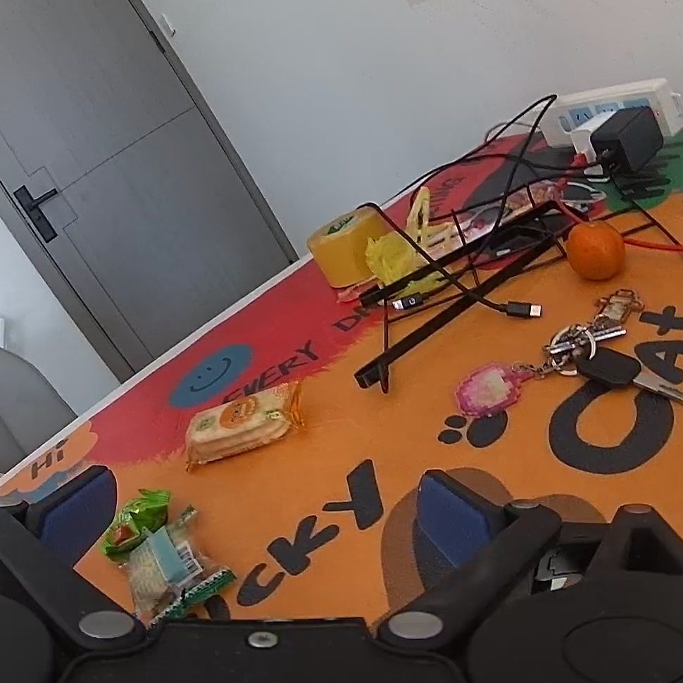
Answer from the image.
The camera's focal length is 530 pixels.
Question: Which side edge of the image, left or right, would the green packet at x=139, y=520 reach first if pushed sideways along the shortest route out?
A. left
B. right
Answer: A.

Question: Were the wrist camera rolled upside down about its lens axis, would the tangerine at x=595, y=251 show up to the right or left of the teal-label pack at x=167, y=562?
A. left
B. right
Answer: A.

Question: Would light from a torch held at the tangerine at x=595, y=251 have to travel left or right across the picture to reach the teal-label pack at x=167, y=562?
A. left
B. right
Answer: A.

